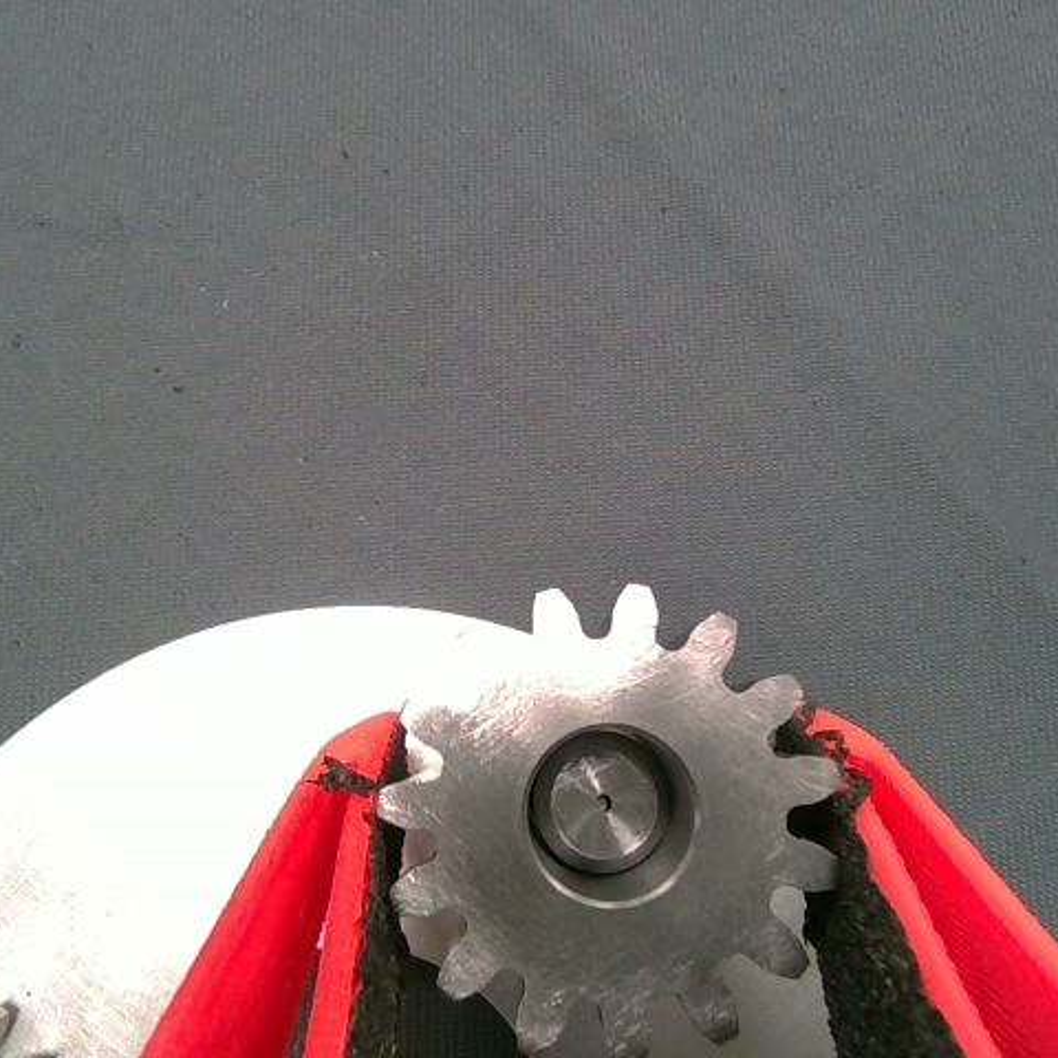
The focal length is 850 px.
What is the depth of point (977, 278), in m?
0.137
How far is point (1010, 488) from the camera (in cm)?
13.1
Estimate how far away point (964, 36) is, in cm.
14.4
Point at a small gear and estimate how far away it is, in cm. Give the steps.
Location: (602, 805)
Edges: (440, 985), (794, 679)
Size in pixels = sqrt((794 - 440)^2 + (985 - 679)^2) = 468 px
Real size: about 4.0 cm
Distance from the camera = focal length * real size / size in pixels = 850 * 4.0 / 468 = 7.3 cm
